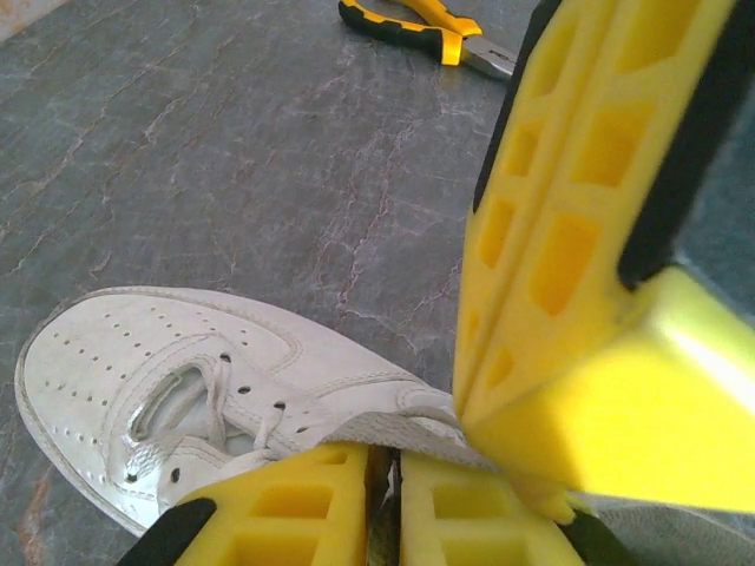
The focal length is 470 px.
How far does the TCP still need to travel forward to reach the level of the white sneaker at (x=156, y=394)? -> 38 mm
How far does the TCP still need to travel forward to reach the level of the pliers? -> 264 mm
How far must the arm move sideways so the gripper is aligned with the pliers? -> 46 mm to the right
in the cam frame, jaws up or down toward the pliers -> up
